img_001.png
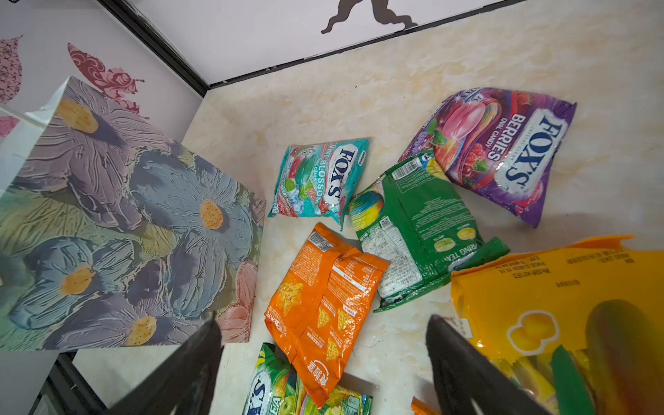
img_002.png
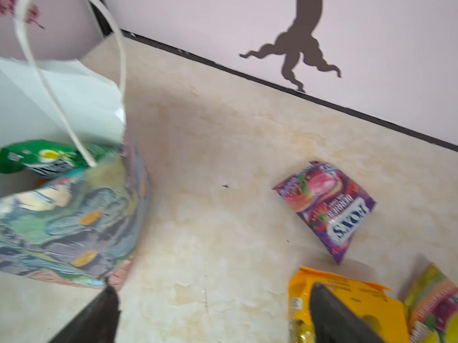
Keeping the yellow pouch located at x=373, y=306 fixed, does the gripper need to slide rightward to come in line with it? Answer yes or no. Yes.
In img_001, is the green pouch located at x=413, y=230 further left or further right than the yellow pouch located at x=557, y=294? left
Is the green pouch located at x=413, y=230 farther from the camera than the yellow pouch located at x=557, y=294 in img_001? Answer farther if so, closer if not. farther
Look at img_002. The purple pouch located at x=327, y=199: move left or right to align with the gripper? left
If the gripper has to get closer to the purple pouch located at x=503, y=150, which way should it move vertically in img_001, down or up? up
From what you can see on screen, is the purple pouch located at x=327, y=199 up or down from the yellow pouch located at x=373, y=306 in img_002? up
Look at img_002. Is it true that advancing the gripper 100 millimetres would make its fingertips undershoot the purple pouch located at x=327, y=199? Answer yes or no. Yes.
